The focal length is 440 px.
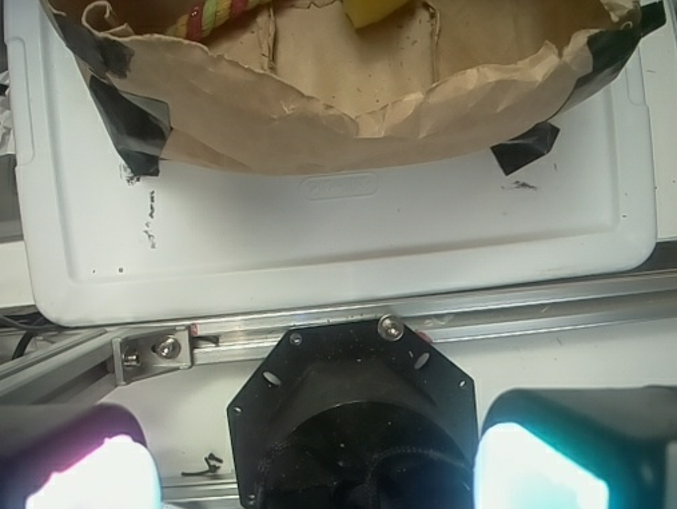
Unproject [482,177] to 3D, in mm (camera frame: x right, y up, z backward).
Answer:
(92, 49, -288)

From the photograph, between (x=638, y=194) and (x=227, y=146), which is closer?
(x=227, y=146)

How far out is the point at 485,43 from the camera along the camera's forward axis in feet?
0.938

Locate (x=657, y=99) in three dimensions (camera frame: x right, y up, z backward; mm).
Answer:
(217, 105, -300)

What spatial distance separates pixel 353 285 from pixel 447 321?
0.213 feet

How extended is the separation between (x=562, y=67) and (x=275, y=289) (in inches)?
7.66

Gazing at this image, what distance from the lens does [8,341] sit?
0.307 m

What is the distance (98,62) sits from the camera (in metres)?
0.148

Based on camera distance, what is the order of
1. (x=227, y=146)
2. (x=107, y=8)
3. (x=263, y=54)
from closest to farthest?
(x=107, y=8) < (x=227, y=146) < (x=263, y=54)

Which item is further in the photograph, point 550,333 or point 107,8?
point 550,333

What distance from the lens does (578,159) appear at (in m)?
0.294

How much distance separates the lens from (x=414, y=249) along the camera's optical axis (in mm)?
288

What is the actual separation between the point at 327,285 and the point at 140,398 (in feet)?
0.517

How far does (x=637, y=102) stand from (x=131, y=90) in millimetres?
313

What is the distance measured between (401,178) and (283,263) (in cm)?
9.3

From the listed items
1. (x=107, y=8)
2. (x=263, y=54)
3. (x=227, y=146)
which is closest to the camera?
(x=107, y=8)

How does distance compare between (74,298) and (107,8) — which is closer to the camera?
(107,8)

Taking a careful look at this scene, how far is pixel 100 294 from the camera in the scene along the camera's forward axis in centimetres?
28.2

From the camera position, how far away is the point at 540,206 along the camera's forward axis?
291 millimetres

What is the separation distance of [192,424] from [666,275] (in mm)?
335

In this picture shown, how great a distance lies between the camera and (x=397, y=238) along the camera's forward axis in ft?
0.942

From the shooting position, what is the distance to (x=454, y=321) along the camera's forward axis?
287 mm

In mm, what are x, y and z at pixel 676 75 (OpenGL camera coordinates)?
(234, 124, -303)
